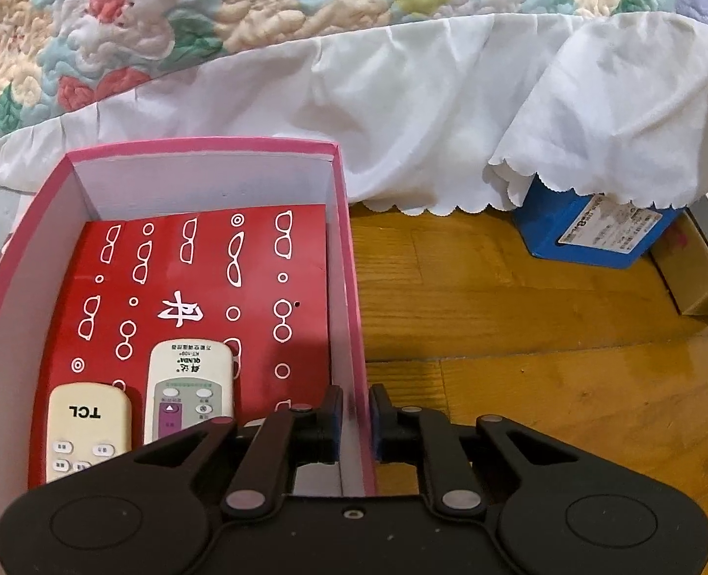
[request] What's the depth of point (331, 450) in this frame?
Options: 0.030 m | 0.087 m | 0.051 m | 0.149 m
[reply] 0.087 m
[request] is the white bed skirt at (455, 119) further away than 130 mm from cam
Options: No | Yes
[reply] Yes
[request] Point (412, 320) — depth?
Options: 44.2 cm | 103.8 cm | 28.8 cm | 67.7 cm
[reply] 28.8 cm
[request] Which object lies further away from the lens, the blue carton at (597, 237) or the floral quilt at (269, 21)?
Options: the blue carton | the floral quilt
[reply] the blue carton
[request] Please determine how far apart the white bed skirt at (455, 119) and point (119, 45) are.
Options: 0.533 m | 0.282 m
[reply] 0.282 m
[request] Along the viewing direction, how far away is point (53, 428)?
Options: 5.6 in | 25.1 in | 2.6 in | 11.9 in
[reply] 5.6 in
